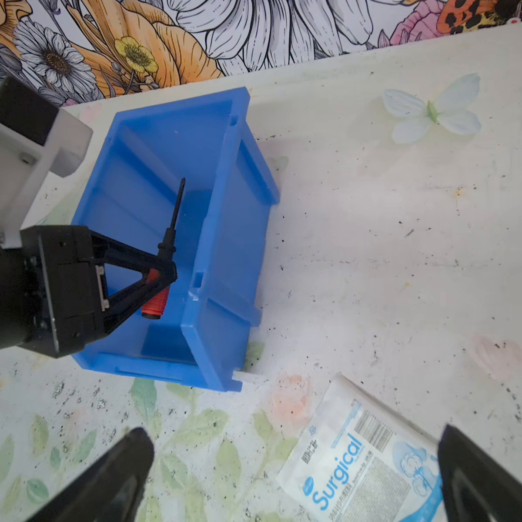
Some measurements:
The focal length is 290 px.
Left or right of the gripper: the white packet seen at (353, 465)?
right
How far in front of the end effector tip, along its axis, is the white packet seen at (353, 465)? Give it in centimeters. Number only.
8.1
